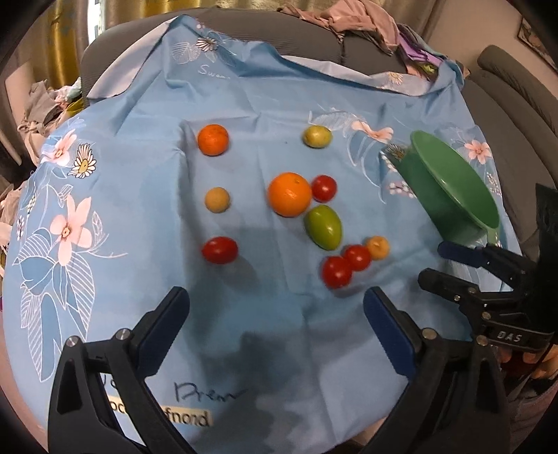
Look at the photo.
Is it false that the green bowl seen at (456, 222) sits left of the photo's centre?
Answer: yes
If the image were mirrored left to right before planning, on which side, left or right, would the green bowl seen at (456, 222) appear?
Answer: left
